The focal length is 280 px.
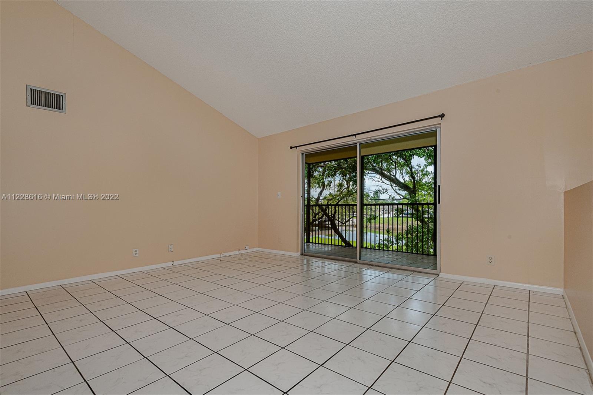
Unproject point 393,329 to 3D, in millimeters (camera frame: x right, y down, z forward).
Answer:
(768, 1046, 2172)

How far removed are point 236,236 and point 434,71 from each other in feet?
14.5

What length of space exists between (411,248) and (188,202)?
4.25 meters

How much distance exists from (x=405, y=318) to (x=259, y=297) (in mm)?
1468

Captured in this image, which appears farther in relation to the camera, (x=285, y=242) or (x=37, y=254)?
(x=285, y=242)

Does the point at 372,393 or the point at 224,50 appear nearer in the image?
the point at 372,393

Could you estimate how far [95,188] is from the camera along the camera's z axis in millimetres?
3785

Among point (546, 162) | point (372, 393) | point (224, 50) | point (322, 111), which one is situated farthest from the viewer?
point (322, 111)

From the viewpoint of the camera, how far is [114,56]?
4.02 m

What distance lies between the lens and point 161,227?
177 inches

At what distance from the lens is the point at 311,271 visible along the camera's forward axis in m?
4.20

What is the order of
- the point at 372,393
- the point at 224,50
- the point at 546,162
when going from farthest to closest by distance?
the point at 224,50 > the point at 546,162 > the point at 372,393

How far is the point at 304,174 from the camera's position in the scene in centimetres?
560

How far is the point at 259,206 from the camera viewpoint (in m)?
6.15

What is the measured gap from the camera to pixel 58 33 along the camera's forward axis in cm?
351

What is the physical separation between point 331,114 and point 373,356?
3991 mm

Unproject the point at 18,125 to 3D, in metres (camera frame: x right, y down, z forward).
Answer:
(-3.24, -0.84, 3.21)

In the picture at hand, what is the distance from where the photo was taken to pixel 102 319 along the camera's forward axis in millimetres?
2416

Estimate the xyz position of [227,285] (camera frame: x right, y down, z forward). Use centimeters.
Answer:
(-86, 110, 343)

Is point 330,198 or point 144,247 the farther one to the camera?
point 330,198

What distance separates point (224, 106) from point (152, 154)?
1.62 metres

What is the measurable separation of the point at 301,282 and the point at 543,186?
9.91 feet

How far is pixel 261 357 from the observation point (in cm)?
179
